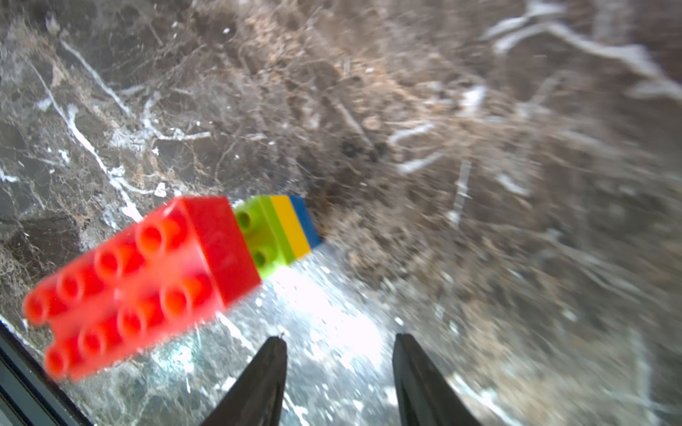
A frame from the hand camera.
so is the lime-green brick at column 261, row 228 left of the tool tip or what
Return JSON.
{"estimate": true}

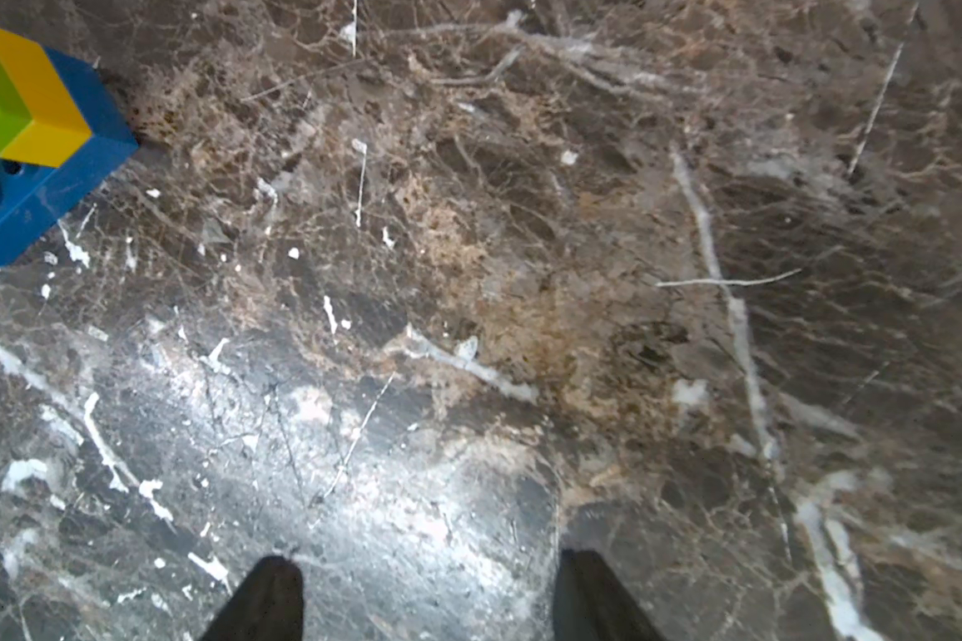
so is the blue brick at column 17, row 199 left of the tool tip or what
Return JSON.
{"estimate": true}

